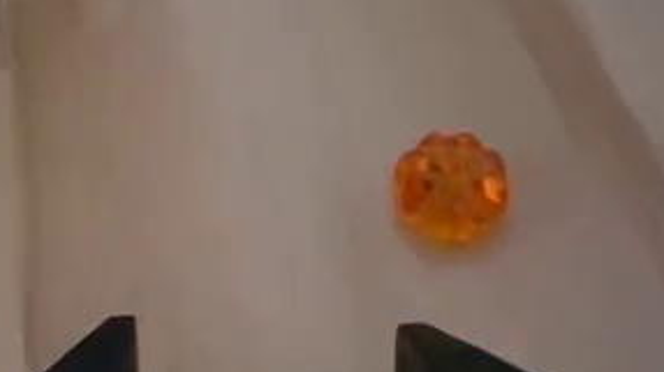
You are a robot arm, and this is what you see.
With the gripper camera view in mind, would the orange pumpkin trinket be wider than 1.1 centimetres? Yes or no?
Answer: yes
With the gripper camera fixed, should the orange pumpkin trinket be shifted right or left to centre it horizontally?
Answer: left
